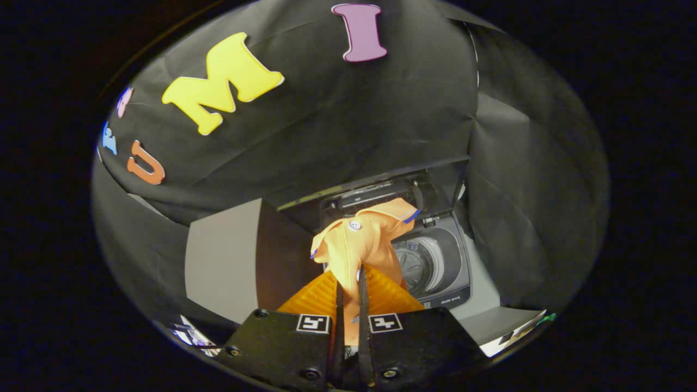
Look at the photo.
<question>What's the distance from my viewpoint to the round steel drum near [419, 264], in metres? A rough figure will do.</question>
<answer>0.66</answer>
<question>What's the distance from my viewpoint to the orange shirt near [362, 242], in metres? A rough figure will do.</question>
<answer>0.13</answer>
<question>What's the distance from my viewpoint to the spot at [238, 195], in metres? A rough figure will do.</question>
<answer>0.72</answer>
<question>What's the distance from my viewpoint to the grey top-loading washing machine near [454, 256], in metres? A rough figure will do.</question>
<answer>0.34</answer>
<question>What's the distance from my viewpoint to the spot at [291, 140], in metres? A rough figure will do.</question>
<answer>0.55</answer>
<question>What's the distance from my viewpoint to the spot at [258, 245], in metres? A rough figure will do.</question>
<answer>0.26</answer>
